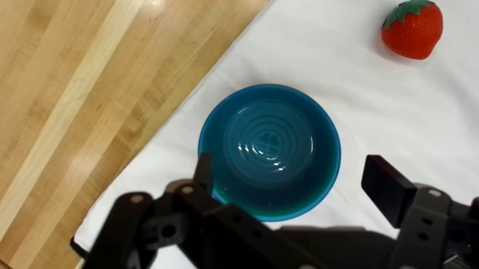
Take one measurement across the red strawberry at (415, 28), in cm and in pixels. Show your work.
Real size ≈ 4.7 cm
Opposite edges: (389, 12), (437, 42)
Size in pixels = √((437 - 389)² + (42 - 12)²) = 57 px
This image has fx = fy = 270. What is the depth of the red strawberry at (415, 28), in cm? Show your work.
Distance = focal length × real size / size in pixels = 270 × 4.7 / 57 = 22.3 cm
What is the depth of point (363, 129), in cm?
28.2
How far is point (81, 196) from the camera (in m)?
0.352
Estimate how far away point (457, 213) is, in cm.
11.0
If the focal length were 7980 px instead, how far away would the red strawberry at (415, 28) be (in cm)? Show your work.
Distance = focal length × real size / size in pixels = 7980 × 4.7 / 57 = 658.0 cm
